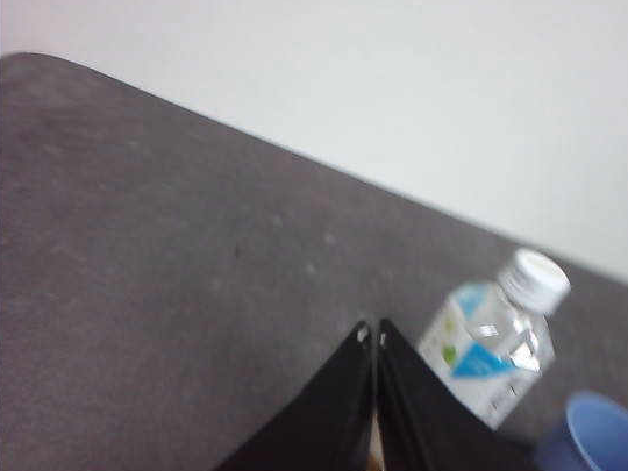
Input: My fingers need to get to the blue cup. Left or right, up or down, forward or back, by how much each, in cm? A rough figure will do.
Output: right 16; down 21; forward 19
Input: How far is the oolong bottle from the fingertips, broken down into sideways, up-down and forward-back, in cm? A rough figure will do.
Output: right 6; down 9; forward 12
